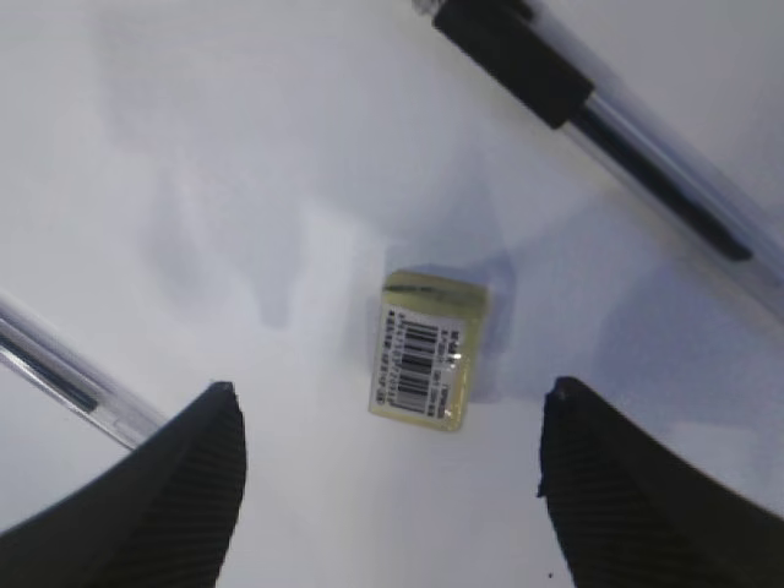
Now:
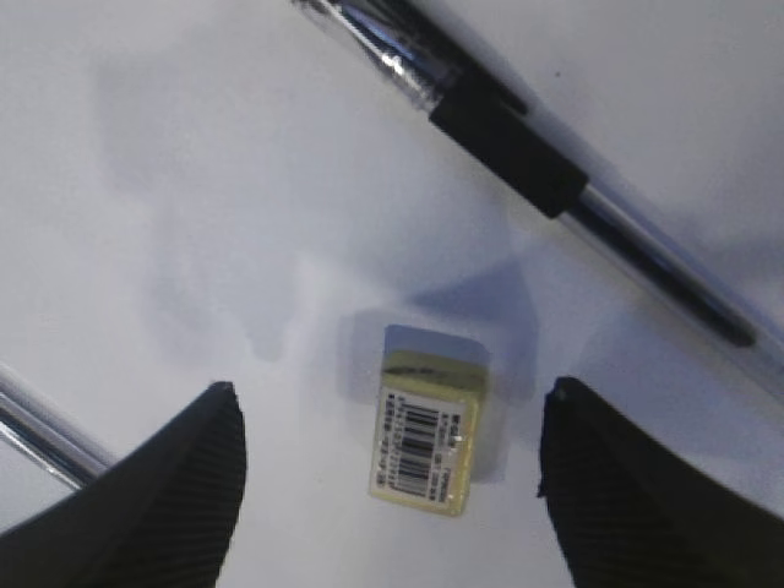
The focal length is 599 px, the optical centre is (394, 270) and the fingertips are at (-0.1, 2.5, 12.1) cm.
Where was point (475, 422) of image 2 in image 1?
[474, 339]
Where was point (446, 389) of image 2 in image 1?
[446, 306]
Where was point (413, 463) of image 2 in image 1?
[412, 380]
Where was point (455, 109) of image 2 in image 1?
[459, 12]
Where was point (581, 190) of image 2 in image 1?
[585, 99]
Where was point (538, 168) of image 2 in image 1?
[543, 75]
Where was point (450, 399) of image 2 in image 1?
[449, 316]
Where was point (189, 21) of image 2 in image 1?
out of view
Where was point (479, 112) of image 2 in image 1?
[484, 15]
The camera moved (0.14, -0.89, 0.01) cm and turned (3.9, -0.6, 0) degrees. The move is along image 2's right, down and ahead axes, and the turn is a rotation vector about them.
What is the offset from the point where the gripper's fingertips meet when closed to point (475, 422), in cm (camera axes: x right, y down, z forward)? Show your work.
In image 1: (474, 339)
Lens distortion: small
Without the rotation = (474, 339) rotated by (-3.9, 0.6, 0) degrees = (481, 381)
Parallax in y = 381 - 422 = -41 px
Pixels from centre = 381 - 270 = 111 px
Depth = (focal length · move down - pixels from centre · move ahead) / parallax = (599 · (-0.89) - 111 · 0.01) / (-41) = (-533.11 - 1.11) / (-41) = -534.22 / (-41) = 13.0 cm
Right of the camera = (x - centre x) · depth / focal length = (475 - 394) · 13.0 / 599 = 1.8 cm
Down from the camera = (y - centre y) · depth / focal length = (422 - 270) · 13.0 / 599 = 3.3 cm
Offset = (right, down, depth) - fingertips = (1.8, 3.3, 13.0) - (-0.1, 2.5, 12.1) = (1.9, 0.8, 0.9) cm
Between the fingers? maybe
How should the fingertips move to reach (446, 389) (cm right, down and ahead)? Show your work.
In image 1: (446, 306)
Lens distortion: small
Without the rotation = (446, 306) rotated by (-3.9, 0.6, 0) degrees = (453, 347)
Parallax in y = 347 - 389 = -42 px
Pixels from centre = 347 - 270 = 77 px
Depth = (focal length · move down - pixels from centre · move ahead) / parallax = (599 · (-0.89) - 77 · 0.01) / (-42) = (-533.11 - 0.77) / (-42) = -533.88 / (-42) = 12.7 cm
Right of the camera = (x - centre x) · depth / focal length = (446 - 394) · 12.7 / 599 = 1.1 cm
Down from the camera = (y - centre y) · depth / focal length = (389 - 270) · 12.7 / 599 = 2.5 cm
Offset = (right, down, depth) - fingertips = (1.1, 2.5, 12.7) - (-0.1, 2.5, 12.1) = (1.2, 0.0, 0.6) cm
Between the fingers? maybe
